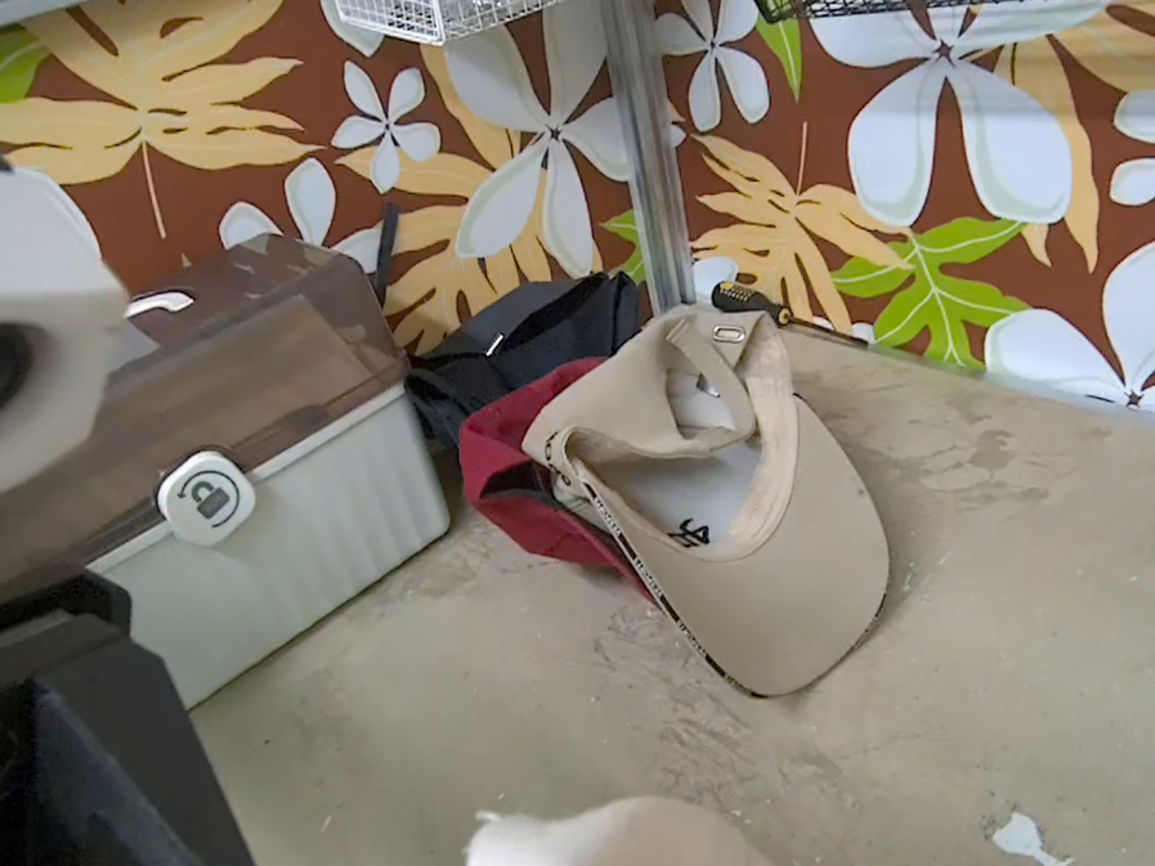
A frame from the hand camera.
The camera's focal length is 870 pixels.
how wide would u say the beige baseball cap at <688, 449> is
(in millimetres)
218 mm.

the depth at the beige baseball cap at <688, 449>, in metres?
0.514 m.

